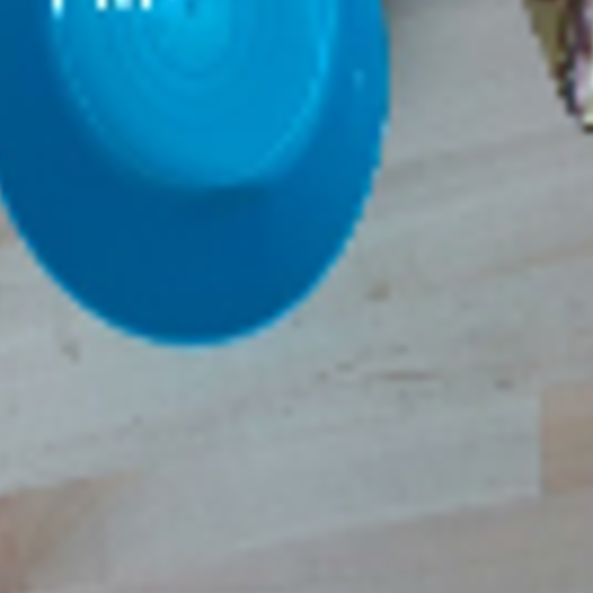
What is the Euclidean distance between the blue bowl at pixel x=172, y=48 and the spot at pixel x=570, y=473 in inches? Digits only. 7.9
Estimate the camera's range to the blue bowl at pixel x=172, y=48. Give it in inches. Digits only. 15.8
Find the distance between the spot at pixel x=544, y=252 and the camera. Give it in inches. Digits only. 16.1
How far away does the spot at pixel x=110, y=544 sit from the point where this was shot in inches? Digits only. 18.1
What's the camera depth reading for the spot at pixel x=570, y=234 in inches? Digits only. 16.0
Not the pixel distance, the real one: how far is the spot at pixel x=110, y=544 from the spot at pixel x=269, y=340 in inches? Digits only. 3.9
